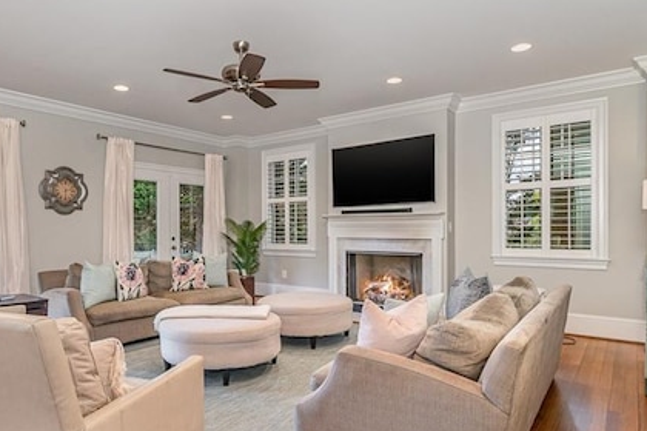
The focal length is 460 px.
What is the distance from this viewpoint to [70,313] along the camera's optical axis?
3.87 meters

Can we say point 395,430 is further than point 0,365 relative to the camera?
Yes

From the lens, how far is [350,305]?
4570 mm

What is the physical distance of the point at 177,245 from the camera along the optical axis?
260 inches

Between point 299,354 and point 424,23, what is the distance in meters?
2.89

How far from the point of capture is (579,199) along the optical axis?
5024mm

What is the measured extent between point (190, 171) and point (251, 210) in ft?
4.14

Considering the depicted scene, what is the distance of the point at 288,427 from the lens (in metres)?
2.65

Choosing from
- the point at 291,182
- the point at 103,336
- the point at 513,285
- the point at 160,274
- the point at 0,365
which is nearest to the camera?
the point at 0,365

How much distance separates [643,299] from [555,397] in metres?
2.13

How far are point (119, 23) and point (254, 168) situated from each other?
171 inches

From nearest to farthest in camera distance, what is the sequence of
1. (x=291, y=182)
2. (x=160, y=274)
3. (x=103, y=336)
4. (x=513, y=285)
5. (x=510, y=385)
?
(x=510, y=385)
(x=513, y=285)
(x=103, y=336)
(x=160, y=274)
(x=291, y=182)

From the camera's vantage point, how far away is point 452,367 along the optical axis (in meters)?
2.02

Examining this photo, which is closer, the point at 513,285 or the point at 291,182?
the point at 513,285

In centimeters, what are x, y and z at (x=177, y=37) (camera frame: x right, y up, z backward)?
(-113, 137, -348)

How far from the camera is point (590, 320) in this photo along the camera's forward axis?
497 centimetres

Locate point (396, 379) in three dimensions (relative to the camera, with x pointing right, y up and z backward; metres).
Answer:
(0.31, -0.72, -2.00)

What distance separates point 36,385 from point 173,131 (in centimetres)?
580

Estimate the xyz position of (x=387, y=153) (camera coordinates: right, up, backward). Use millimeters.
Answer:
(762, 760, -5784)

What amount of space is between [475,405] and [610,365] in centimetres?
282

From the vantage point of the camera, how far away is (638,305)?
4764 mm

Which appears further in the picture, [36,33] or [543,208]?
[543,208]

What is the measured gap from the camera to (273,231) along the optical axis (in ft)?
24.1
